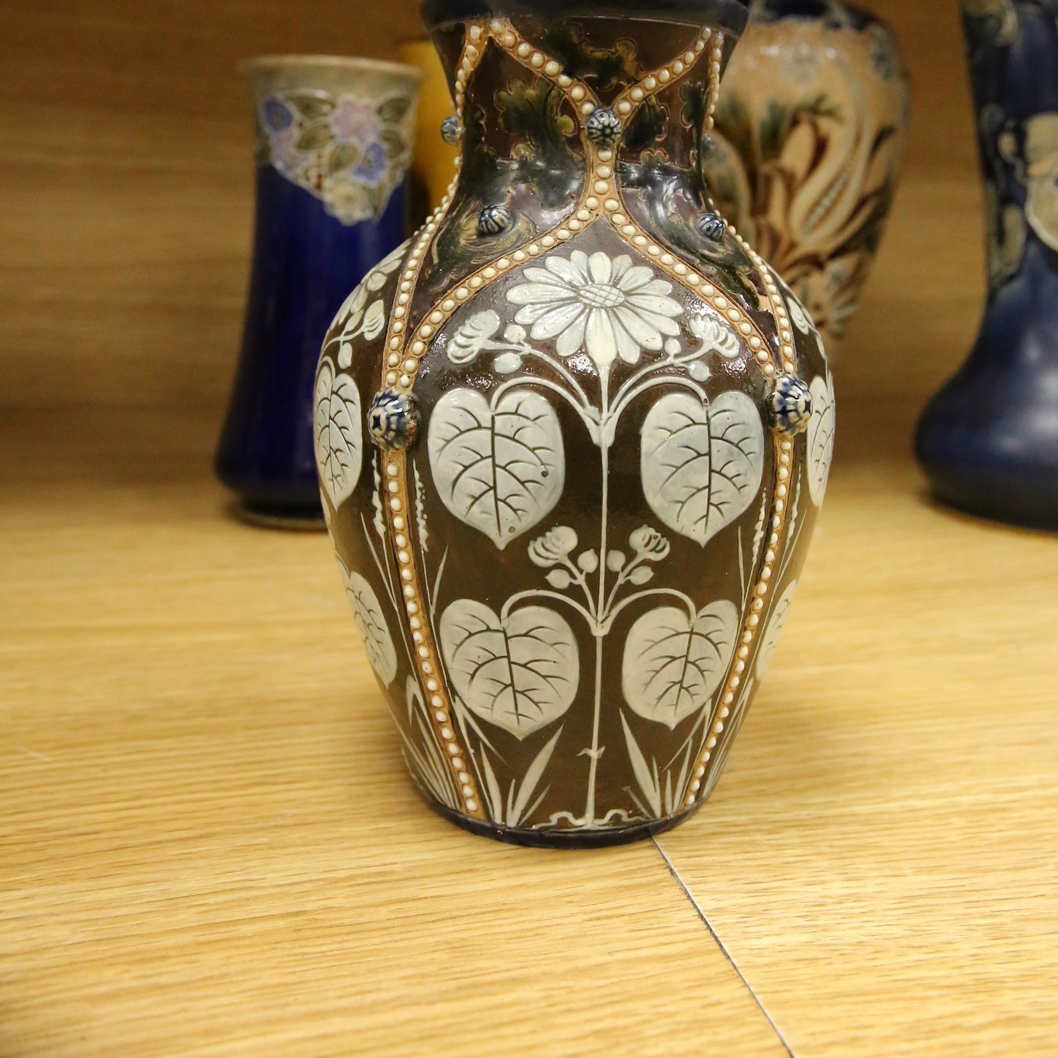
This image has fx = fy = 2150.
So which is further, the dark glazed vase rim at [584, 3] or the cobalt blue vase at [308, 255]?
The cobalt blue vase is further.

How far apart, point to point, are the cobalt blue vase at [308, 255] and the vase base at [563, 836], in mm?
roughly 277 millimetres

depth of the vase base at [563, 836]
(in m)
Approximately 0.480 metres.

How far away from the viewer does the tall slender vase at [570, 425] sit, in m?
About 0.454 metres.

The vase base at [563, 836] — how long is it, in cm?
It comes to about 5.9 centimetres.

